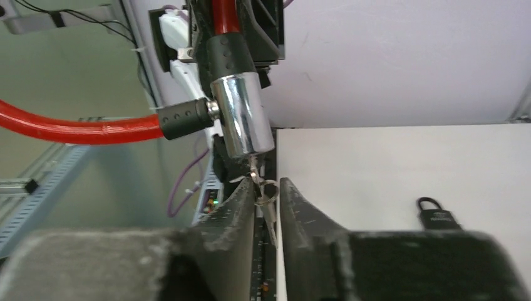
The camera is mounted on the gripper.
side shift to align with the small padlock at (438, 219) (mm): right: 285
the shiny silver cylinder at (248, 135) L-R distance from jaws (mm): left: 9
the small padlock at (438, 219) approach depth from fingertips (mm): 113
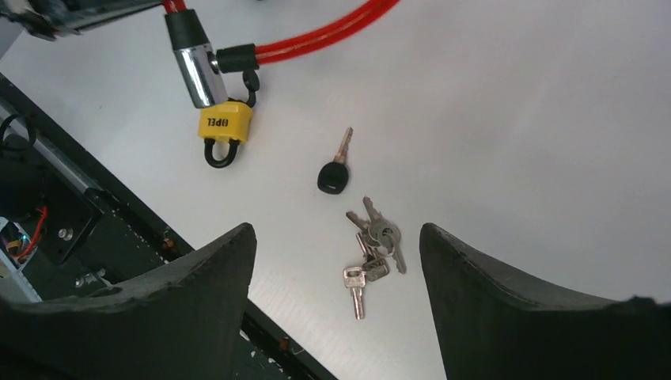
side shift to align with the key at (355, 279) (mm): right: 15
the key at (355, 279) approach depth from fingertips (mm): 37
